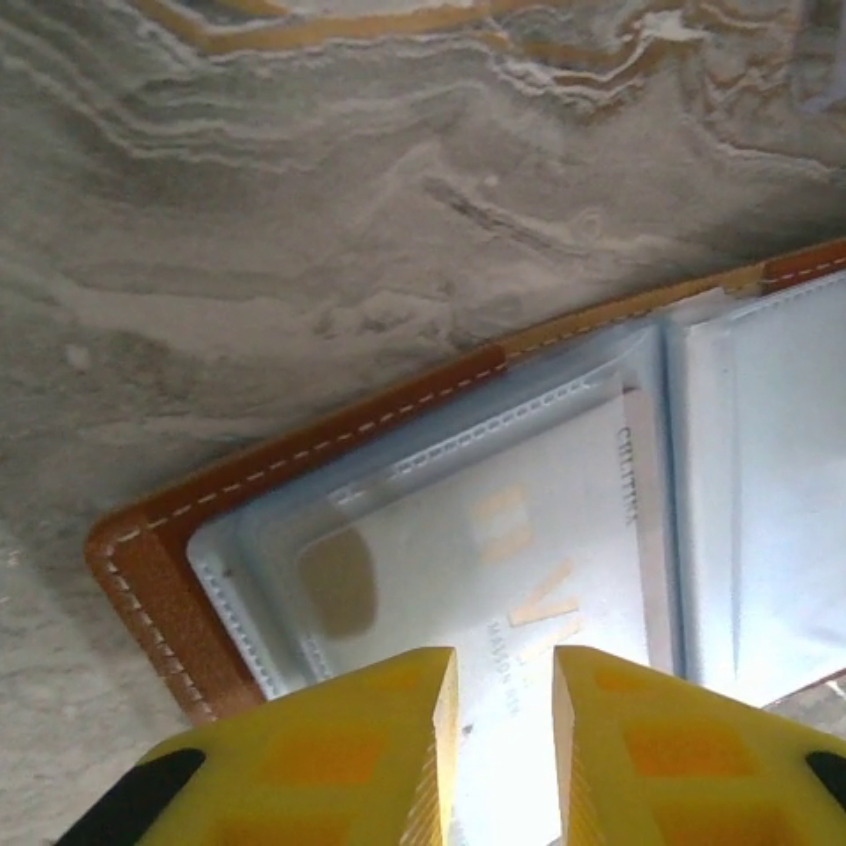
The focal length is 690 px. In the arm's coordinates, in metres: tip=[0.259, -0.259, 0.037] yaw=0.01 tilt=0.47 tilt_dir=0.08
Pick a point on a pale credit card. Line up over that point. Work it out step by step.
Pale credit card: at (506, 564)
Where the gripper would land: (461, 621)
Error right in the picture ≈ 0.008 m
Error up in the picture ≈ 0.008 m
Picture right, in the arm's axes = (cos(yaw), sin(yaw)) = (cos(0.01), sin(0.01)) = (1.000, 0.010)
Picture up, in the arm's axes = (-sin(yaw), cos(yaw)) = (-0.010, 1.000)
Move = error right * picture right + error up * picture up = 0.008 * (1.000, 0.010) + 0.008 * (-0.010, 1.000) = (0.008, 0.008) m
New position = tip + move = (0.259, -0.259) + (0.008, 0.008) = (0.267, -0.251) m
Length of the move = sqrt(0.008^2 + 0.008^2) = 0.011 m
Lined up before moving (within 0.02 m)? 0.011 < 0.02, so yes
